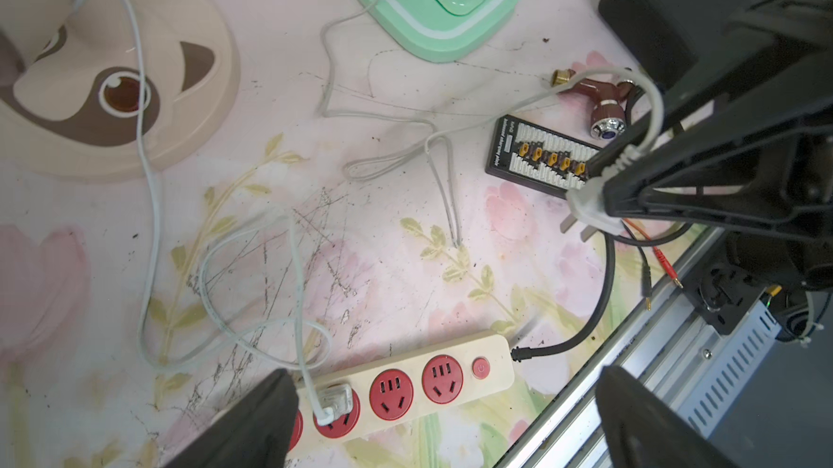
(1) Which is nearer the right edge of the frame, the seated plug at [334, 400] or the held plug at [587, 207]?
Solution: the held plug
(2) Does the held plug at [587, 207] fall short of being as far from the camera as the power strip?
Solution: yes
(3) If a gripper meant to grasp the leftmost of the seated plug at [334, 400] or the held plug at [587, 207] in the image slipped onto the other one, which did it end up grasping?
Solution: the held plug
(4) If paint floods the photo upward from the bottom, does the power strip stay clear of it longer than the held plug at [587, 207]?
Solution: no
